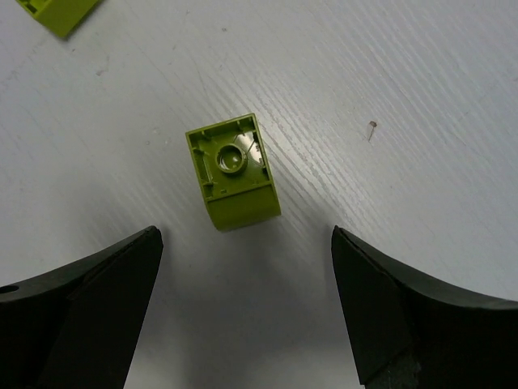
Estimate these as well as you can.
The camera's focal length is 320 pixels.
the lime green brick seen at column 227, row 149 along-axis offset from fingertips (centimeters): 2.3
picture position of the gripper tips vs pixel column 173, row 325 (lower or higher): higher
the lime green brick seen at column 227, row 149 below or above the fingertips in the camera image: above
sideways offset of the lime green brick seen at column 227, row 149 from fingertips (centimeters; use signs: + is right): -0.8
